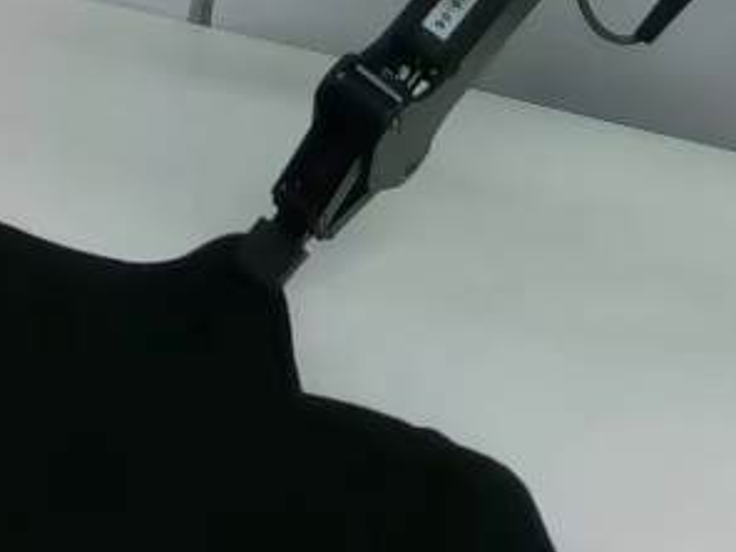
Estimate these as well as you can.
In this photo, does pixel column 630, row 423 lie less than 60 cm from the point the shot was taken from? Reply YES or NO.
YES.

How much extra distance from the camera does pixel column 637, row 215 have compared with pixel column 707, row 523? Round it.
20 cm behind.

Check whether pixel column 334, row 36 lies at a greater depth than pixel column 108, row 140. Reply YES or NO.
YES.

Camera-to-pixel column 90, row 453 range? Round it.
The camera is 40 cm from pixel column 90, row 453.

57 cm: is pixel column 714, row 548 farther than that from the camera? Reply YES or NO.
NO.

